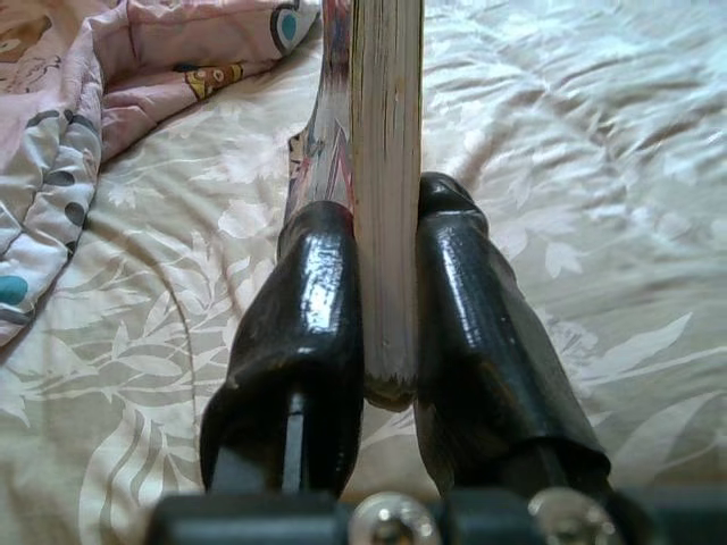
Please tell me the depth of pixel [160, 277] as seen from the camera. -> 344 mm
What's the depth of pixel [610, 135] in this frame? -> 381 mm
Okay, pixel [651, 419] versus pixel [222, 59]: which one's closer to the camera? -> Pixel [651, 419]
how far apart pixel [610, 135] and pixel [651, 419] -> 251 mm
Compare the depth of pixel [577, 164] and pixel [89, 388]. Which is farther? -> Pixel [577, 164]
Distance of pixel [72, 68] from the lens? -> 434 mm
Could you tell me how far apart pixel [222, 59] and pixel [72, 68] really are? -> 162 mm
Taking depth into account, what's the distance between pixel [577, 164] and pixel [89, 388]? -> 389 mm
